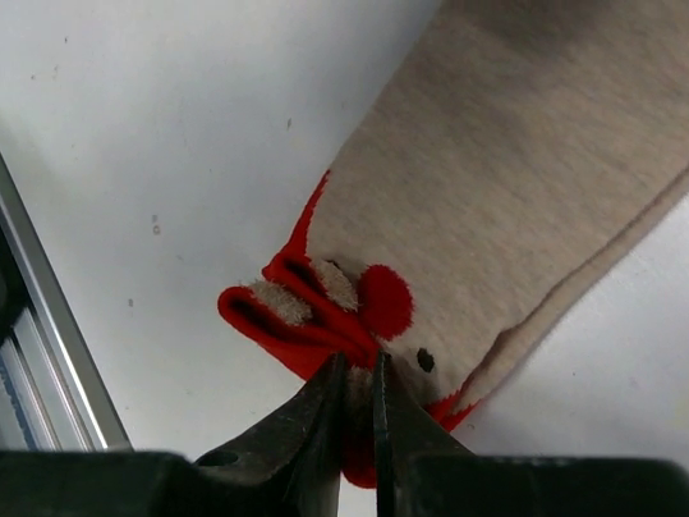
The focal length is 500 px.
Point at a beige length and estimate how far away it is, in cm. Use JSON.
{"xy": [534, 167], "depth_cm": 12.8}
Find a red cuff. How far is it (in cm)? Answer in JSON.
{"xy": [304, 320], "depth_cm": 15.0}
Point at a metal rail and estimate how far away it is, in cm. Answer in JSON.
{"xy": [37, 346], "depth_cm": 27.9}
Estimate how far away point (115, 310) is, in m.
0.24
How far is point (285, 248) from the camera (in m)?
0.16
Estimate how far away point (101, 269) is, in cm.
24.5
